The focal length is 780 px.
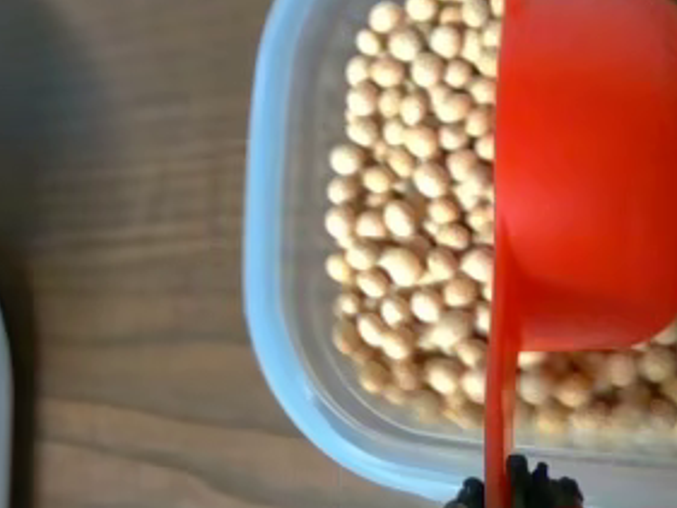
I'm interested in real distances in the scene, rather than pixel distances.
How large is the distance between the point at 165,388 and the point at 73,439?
0.128ft

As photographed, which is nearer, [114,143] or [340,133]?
[340,133]

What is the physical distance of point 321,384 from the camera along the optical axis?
0.484 ft

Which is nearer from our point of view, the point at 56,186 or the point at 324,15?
the point at 324,15

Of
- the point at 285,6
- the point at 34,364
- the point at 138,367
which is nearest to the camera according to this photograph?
the point at 285,6

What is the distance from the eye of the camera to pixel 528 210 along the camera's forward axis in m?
0.102

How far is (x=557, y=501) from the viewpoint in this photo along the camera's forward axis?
79mm

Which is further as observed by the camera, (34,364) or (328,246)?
(34,364)

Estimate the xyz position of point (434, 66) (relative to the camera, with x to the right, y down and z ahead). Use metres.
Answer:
(0.020, -0.038, 0.159)

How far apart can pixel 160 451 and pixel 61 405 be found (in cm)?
4.2

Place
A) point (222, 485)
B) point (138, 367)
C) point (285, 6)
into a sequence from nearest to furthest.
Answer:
point (285, 6), point (222, 485), point (138, 367)

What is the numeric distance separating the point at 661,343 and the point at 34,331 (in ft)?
0.702

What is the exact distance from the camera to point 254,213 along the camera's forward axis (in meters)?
0.156

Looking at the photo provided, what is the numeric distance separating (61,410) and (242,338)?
72 mm

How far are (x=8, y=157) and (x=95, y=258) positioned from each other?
5.5 centimetres

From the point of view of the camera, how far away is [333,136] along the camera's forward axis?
0.532 ft

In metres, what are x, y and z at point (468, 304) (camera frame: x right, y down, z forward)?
(0.025, 0.010, 0.150)

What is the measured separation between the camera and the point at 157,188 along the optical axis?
0.264 metres

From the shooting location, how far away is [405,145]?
0.162 meters

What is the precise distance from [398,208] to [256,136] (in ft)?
0.100

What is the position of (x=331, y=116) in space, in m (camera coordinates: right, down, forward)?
(-0.001, -0.028, 0.162)

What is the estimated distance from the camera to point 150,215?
26.4 cm

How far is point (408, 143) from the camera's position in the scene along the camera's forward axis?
0.160 meters
